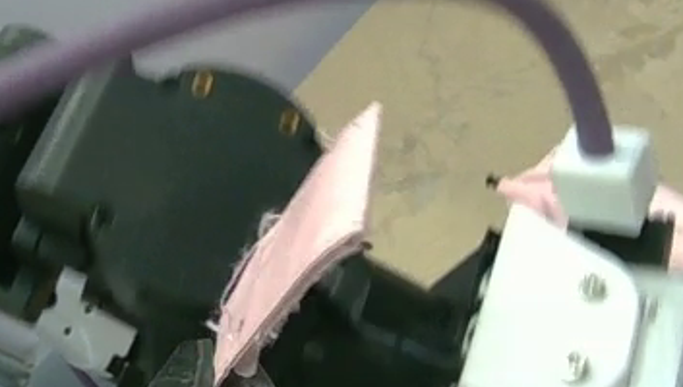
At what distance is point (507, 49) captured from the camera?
2.222 ft

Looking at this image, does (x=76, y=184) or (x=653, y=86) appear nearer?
(x=76, y=184)

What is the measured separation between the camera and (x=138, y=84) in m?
0.189

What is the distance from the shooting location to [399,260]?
643 millimetres

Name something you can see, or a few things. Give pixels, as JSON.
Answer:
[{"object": "pink fabric", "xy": [298, 240]}]

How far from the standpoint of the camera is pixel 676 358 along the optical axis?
18.1cm

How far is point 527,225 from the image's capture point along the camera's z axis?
0.207 metres

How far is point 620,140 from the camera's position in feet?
0.632

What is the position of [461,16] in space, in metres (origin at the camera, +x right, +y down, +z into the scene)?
(0.101, -0.153, 0.735)

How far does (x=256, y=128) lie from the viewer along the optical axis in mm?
195

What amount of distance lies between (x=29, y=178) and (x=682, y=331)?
0.141m

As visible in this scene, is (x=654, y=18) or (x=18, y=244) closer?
(x=18, y=244)

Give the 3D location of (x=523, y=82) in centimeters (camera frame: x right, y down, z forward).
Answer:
(13.4, -8.4, 65.0)

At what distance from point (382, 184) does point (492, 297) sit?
494mm

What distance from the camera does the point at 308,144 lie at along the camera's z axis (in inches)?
7.79

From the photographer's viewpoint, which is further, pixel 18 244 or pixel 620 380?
pixel 18 244

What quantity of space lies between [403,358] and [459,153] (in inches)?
16.59

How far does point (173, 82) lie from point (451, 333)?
117mm
